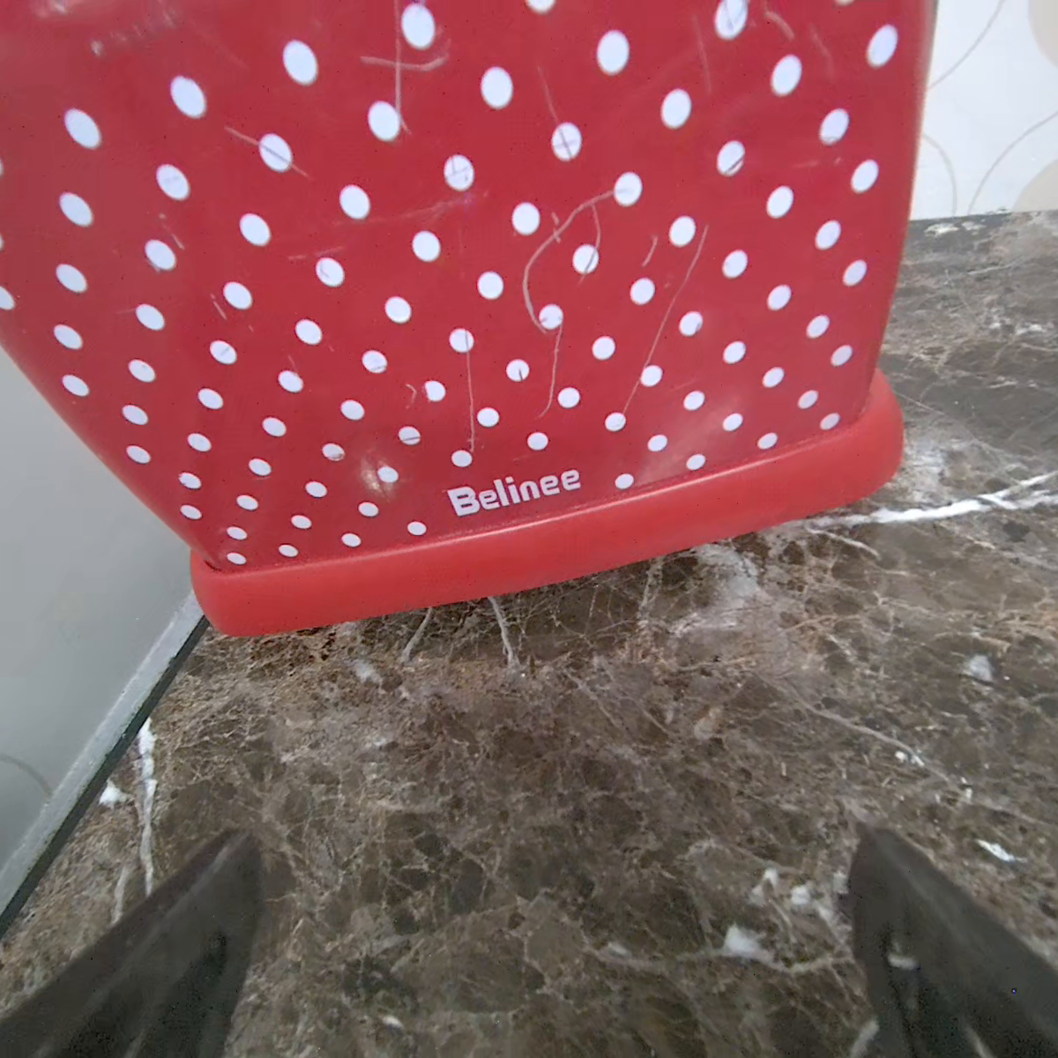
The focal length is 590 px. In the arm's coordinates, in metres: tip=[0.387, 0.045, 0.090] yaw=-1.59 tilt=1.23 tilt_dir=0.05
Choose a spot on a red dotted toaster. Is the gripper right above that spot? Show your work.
Red dotted toaster: pixel (412, 274)
Where the gripper would land: (617, 961)
Error right in the image ≈ -0.025 m
Error up in the image ≈ 0.109 m
Image right, in the arm's axes = (cos(yaw), sin(yaw)) = (cos(-1.59), sin(-1.59)) = (-0.019, -1.000)
Image up, in the arm's axes = (-sin(yaw), cos(yaw)) = (1.000, -0.019)
Move = error right · image right + error up · image up = -0.025 · (-0.019, -1.000) + 0.109 · (1.000, -0.019) = (0.109, 0.023) m
Goal = tip + move = (0.387, 0.045) + (0.109, 0.023) = (0.496, 0.068) m
Distance to move = √(0.109² + 0.023²) = 0.111 m
Lined up (within 0.02 m)? 0.111 ≥ 0.02, so no
